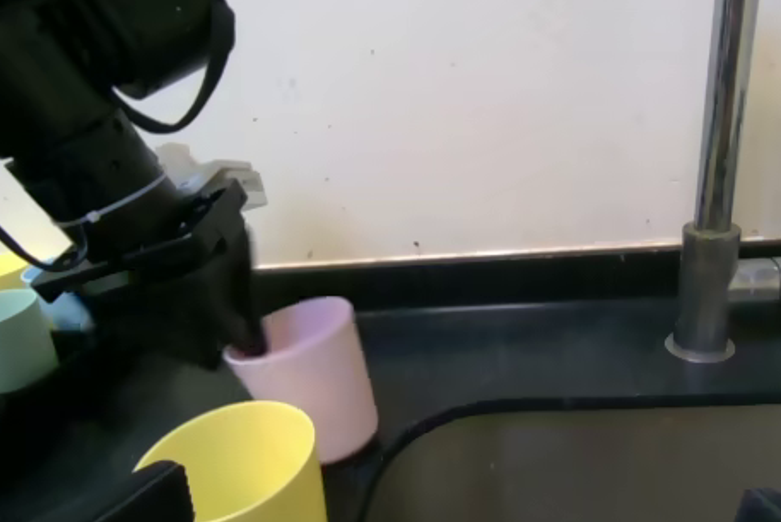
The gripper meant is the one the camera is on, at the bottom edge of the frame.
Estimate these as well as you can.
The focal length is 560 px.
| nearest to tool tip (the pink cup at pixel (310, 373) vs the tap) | the pink cup |
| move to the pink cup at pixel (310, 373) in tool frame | left by 8.7 cm / down by 10.1 cm / forward by 18.3 cm |
